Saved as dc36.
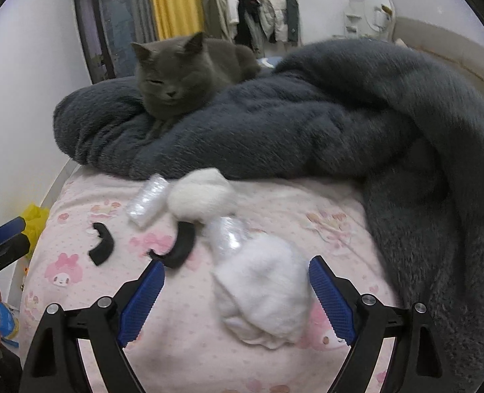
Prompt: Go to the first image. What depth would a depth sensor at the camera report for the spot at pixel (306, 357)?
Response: Approx. 10.6 cm

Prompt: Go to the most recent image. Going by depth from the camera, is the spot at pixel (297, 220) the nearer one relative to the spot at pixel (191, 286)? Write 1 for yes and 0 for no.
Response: 0

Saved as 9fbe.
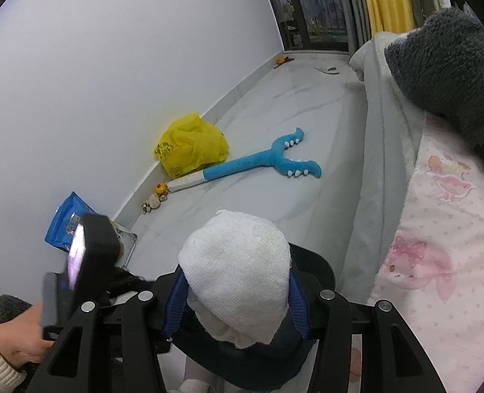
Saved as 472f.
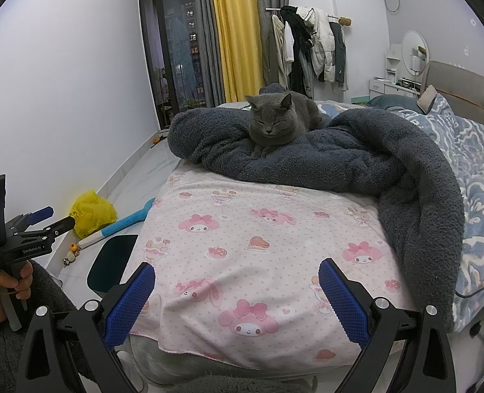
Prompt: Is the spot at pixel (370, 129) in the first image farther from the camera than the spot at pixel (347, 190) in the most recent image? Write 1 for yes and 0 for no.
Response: 0

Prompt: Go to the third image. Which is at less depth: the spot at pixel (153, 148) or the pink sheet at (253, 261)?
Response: The pink sheet at (253, 261)

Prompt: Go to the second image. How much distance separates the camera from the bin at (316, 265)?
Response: Approx. 27.7 cm

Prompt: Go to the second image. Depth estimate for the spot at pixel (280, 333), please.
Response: Approx. 41.9 cm

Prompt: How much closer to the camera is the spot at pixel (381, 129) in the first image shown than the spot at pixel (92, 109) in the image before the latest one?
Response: 41.4 cm

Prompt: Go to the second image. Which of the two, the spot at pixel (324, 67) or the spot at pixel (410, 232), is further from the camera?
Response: The spot at pixel (324, 67)

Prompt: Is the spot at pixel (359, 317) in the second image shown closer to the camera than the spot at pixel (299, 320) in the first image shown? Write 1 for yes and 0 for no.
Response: 1

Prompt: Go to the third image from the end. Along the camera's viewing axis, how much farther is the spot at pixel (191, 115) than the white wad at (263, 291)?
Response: Approx. 15.4 cm

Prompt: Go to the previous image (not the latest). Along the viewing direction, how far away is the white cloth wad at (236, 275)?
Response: Approx. 9.3 cm

